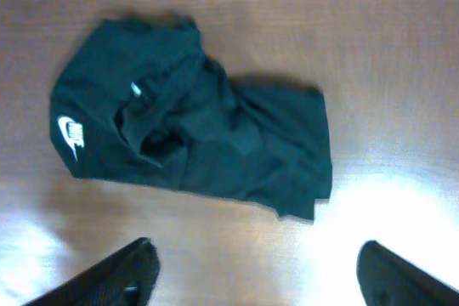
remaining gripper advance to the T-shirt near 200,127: 21.6 centimetres.
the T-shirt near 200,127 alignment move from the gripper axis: Left: 6.4 centimetres; down: 3.1 centimetres.
